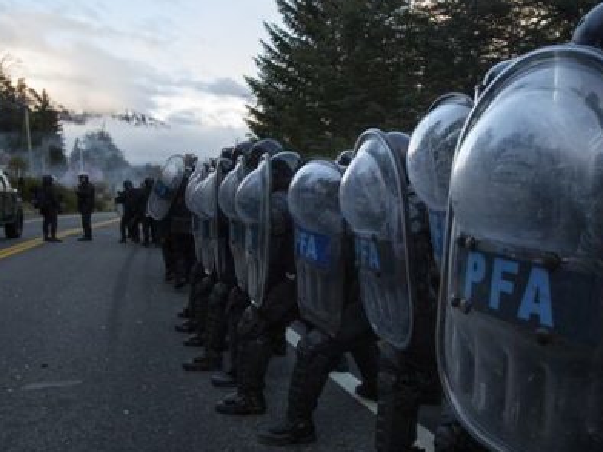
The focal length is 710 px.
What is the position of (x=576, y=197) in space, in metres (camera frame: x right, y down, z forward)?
(0.55, -0.06, 1.38)

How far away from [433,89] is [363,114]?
2.68m

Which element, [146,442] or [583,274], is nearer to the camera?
[583,274]

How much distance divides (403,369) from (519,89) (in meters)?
1.61

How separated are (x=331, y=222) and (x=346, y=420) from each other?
4.65 feet

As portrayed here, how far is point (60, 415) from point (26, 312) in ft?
12.2

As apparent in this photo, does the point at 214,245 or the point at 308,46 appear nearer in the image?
the point at 214,245

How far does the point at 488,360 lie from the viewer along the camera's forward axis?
1.60 metres

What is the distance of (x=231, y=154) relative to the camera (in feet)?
19.9

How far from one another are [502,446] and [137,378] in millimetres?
4022

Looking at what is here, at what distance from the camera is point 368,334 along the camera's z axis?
3.76m

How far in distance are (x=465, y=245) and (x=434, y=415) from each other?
2.82 m

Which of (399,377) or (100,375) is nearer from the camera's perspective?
(399,377)

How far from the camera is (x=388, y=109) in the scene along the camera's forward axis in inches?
752

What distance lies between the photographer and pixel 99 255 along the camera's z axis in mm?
14239

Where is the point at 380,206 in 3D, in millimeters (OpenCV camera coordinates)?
(325, -78, 2852)

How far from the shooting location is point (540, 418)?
1470mm

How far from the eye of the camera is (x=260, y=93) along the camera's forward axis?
31460 millimetres

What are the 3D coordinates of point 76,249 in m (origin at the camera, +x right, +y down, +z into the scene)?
(-4.61, 0.48, 15.40)

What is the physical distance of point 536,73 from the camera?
1580 millimetres

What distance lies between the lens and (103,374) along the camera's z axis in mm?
5336

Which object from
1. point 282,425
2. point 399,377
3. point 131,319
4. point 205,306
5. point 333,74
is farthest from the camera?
point 333,74

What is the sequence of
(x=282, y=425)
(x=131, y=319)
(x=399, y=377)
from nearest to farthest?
(x=399, y=377)
(x=282, y=425)
(x=131, y=319)
